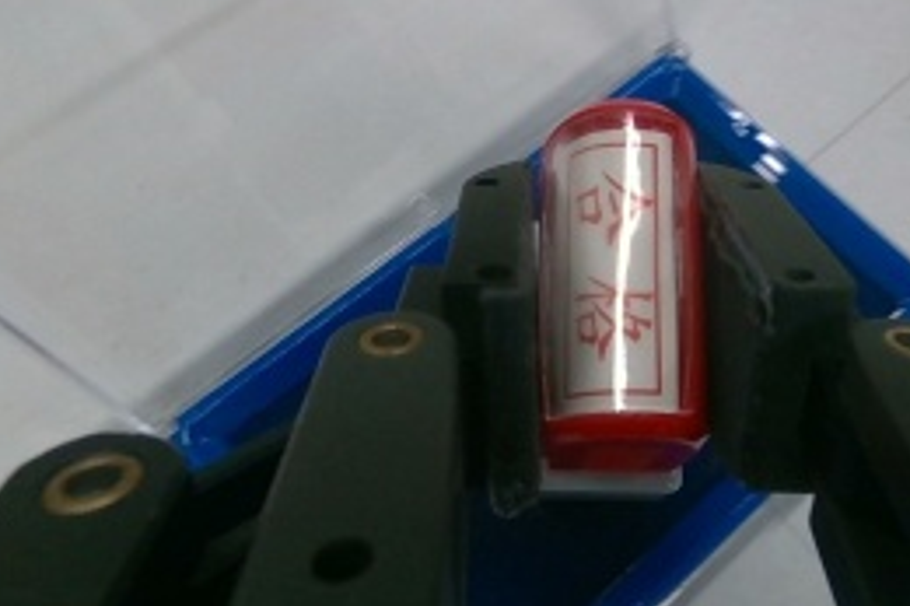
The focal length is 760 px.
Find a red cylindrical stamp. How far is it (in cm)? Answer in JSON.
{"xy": [617, 222], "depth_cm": 10.2}
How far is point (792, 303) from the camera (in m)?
0.081
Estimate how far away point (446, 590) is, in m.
0.053
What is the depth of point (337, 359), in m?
0.076
